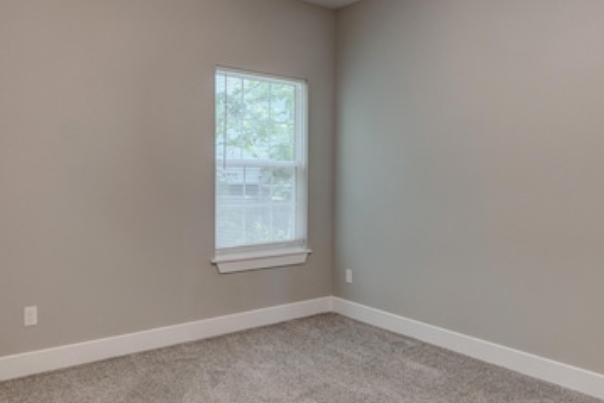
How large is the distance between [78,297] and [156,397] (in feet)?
3.00

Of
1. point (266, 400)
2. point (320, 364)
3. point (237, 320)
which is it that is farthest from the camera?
point (237, 320)

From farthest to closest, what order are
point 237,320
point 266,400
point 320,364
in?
point 237,320, point 320,364, point 266,400

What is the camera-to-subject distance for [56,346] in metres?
3.25

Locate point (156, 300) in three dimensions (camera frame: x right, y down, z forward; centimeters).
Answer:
(-102, 69, 363)

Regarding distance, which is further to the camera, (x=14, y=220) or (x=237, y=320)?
(x=237, y=320)

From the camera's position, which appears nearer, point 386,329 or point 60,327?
point 60,327

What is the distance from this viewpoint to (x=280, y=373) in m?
3.19

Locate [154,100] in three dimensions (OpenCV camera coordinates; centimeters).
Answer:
(-102, -70, 354)

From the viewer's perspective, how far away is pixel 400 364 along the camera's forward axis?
3343 mm

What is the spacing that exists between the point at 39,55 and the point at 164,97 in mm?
806

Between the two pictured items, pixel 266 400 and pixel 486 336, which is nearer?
pixel 266 400

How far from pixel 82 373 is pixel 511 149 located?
3035 mm

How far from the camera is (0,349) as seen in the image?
3.07 m

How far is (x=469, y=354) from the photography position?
3.51 m

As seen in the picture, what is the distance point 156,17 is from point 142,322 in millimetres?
2114

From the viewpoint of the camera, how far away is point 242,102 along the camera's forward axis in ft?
13.3

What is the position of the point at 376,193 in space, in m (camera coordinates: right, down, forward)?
(0.62, -0.07, 4.19)

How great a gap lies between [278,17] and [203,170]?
4.67 feet

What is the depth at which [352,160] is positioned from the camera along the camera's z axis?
4396 mm

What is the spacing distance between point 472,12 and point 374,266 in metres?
2.07

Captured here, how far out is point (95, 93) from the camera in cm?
331

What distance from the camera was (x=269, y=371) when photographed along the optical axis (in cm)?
321
